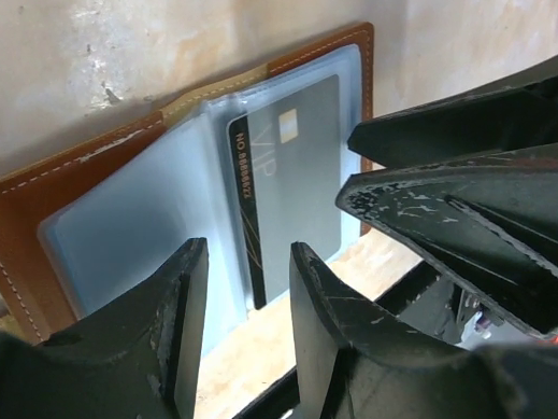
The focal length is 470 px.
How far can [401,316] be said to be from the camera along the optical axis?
1.110ft

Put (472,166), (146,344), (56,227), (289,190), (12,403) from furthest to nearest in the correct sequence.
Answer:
(289,190)
(472,166)
(56,227)
(146,344)
(12,403)

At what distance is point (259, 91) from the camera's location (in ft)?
0.49

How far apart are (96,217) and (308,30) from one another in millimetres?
101

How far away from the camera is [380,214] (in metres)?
0.16

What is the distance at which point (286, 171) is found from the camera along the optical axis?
17.3 centimetres

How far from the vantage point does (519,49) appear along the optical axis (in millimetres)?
299

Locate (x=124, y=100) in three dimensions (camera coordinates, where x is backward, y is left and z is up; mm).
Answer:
(-128, 44, 31)

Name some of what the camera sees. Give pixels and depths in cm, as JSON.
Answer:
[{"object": "card holder", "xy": [13, 221], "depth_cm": 10.8}, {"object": "dark grey card", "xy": [298, 184], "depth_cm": 18.1}]

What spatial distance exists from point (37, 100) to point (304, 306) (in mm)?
83

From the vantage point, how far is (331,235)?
212 millimetres

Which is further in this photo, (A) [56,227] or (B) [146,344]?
(A) [56,227]

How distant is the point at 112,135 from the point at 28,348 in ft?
0.30

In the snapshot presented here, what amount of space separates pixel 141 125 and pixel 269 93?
4.7cm

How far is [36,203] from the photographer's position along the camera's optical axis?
0.360 feet

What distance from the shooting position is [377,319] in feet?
0.29

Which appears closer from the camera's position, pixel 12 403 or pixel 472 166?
pixel 12 403

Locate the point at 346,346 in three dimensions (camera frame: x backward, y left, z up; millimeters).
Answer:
(-70, -10, -20)
